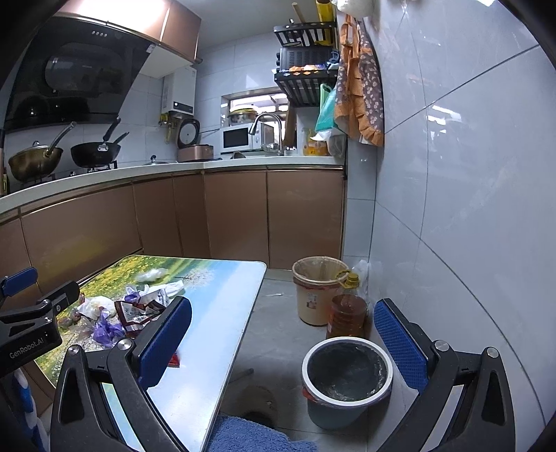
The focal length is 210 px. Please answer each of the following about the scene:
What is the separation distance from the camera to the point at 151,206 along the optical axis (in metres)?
0.906

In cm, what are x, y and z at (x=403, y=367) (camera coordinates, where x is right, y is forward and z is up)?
(5.2, 7.0, -5.6)

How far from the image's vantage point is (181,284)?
486 millimetres

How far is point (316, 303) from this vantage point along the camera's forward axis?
36.62 inches

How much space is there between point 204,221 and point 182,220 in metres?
0.226

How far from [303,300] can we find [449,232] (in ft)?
2.540

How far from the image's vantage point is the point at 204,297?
0.468 metres

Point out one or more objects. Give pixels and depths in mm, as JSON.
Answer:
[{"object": "grey bin", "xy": [348, 374], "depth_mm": 567}]

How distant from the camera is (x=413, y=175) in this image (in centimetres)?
45.4

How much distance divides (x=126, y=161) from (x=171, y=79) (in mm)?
812

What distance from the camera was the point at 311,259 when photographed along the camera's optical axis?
1.096 m

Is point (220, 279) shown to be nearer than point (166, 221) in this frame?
Yes

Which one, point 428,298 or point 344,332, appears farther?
point 344,332

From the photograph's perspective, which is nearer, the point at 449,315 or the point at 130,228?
the point at 449,315

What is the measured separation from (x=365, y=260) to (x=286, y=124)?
121.1cm

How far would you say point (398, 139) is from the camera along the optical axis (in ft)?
1.799

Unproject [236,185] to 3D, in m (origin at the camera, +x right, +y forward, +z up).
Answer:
(-0.289, 1.288, 0.320)

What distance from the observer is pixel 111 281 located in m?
0.504
